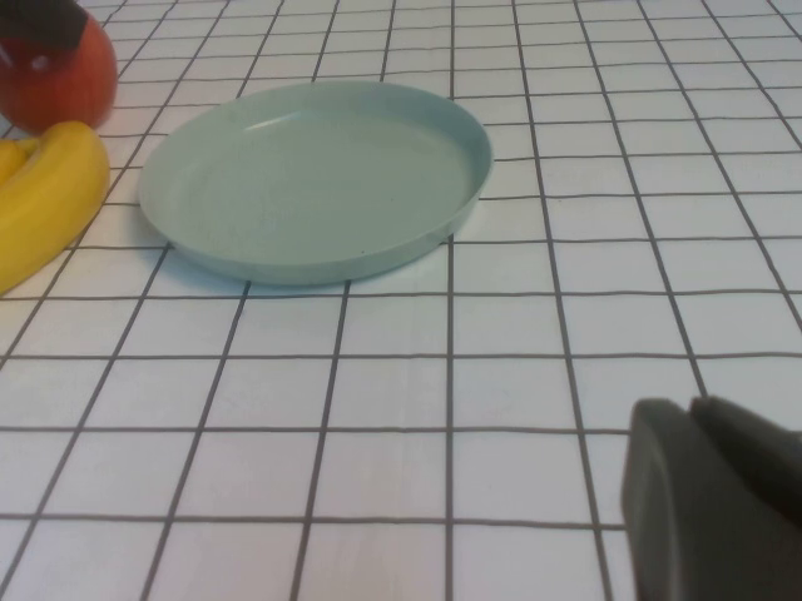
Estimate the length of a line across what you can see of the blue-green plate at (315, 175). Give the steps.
True span ≈ 18.2 cm
Edges: (138, 197), (490, 170)
Apparent span = √((490 − 138)² + (197 − 170)²) = 353 px
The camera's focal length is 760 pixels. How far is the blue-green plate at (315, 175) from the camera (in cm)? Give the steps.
Depth = focal length × true span / apparent span = 760 × 18.2 / 353 = 39.2 cm
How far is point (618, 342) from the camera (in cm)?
31.6
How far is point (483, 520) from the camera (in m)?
0.256
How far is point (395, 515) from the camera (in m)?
0.258
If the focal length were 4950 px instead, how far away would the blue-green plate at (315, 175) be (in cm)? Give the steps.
Depth = focal length × true span / apparent span = 4950 × 18.2 / 353 = 255.2 cm
